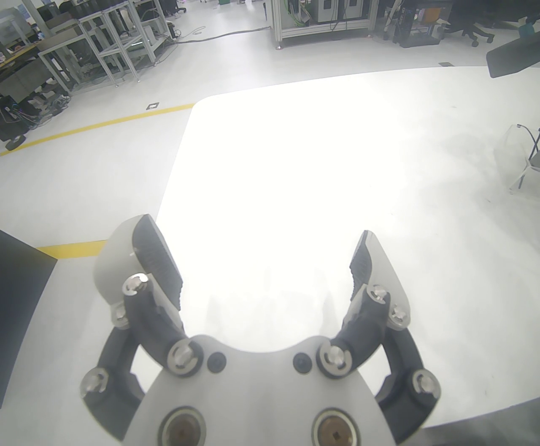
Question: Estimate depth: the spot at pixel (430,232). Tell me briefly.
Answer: Along the camera's viewing axis, the spot at pixel (430,232) is 21.9 cm out.

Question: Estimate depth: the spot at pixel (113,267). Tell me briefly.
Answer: Along the camera's viewing axis, the spot at pixel (113,267) is 7.9 cm out.

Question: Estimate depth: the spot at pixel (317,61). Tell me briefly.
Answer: Along the camera's viewing axis, the spot at pixel (317,61) is 212.0 cm out.

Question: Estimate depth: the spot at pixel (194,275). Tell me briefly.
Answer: Along the camera's viewing axis, the spot at pixel (194,275) is 22.7 cm out.

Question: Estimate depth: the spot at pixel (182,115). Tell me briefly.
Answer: Along the camera's viewing axis, the spot at pixel (182,115) is 190.0 cm out.

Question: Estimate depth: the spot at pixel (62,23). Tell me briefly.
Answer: Along the camera's viewing axis, the spot at pixel (62,23) is 215.6 cm out.

